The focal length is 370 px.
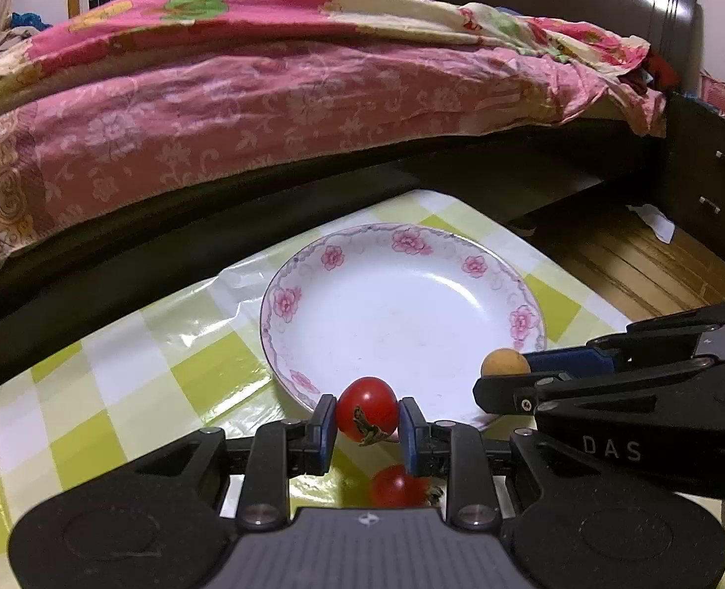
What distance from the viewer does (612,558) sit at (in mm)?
37

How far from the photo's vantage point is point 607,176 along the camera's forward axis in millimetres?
741

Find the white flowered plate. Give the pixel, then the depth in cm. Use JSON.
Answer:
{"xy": [345, 312], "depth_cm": 25.4}

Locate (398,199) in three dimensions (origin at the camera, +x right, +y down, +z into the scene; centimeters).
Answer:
(3.6, -9.7, 36.3)

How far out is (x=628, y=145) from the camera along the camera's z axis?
2.450ft

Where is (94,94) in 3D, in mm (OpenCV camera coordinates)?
(-198, -153, 188)

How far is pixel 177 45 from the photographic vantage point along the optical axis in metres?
0.220

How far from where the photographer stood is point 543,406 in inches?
4.21

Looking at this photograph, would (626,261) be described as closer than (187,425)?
No

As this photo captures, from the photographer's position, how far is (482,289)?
10.28 inches

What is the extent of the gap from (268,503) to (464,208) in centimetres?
35.1

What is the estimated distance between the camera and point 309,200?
0.313 m

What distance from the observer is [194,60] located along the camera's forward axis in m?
0.230

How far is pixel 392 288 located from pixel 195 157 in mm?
180

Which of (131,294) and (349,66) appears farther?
(349,66)

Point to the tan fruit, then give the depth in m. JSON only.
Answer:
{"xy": [505, 362], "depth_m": 0.156}

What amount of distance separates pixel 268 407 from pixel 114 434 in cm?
10.5

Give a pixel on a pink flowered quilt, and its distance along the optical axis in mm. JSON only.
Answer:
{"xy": [266, 104], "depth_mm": 256}

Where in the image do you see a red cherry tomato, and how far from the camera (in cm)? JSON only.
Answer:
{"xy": [366, 410], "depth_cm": 13.5}

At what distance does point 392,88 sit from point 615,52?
3.982ft

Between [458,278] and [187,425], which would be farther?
[458,278]
